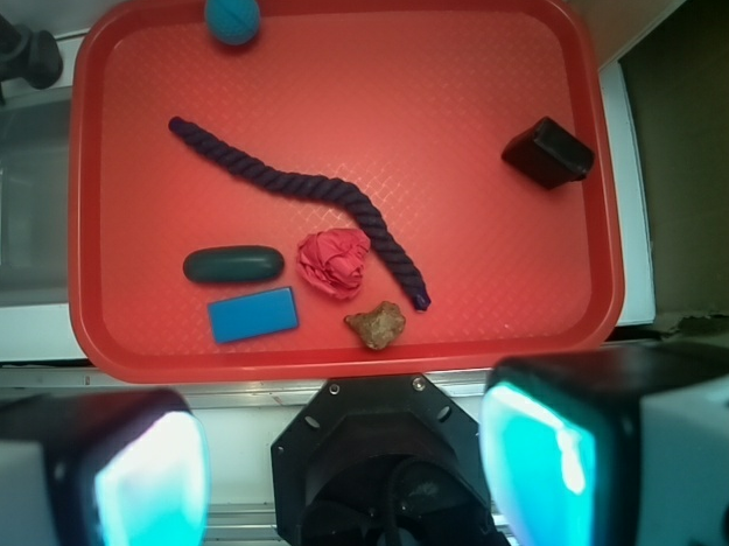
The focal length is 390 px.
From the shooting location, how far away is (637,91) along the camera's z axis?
1.009 ft

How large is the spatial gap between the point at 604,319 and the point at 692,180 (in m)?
0.12

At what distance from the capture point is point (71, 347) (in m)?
0.27

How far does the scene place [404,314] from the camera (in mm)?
285

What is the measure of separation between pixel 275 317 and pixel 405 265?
100 mm

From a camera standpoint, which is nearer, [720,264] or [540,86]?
[720,264]

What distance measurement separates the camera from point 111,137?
283mm

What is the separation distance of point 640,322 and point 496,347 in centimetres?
12.7

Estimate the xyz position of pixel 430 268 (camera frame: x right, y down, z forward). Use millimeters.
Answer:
(50, -3, 291)

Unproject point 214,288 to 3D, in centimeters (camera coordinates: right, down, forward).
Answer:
(-11.1, 1.2, 27.9)

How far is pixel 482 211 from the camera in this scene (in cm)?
29.7

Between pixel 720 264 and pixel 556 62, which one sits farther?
pixel 556 62

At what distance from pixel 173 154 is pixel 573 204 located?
1.027 feet

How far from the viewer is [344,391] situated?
0.26 meters

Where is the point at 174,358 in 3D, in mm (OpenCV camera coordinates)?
(-138, 62, 270)

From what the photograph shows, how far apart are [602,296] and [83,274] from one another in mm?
385

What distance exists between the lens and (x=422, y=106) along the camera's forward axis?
301 millimetres

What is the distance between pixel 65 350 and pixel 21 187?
0.14 meters

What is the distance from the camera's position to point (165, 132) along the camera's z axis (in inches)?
11.27

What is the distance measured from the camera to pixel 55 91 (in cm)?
28.9
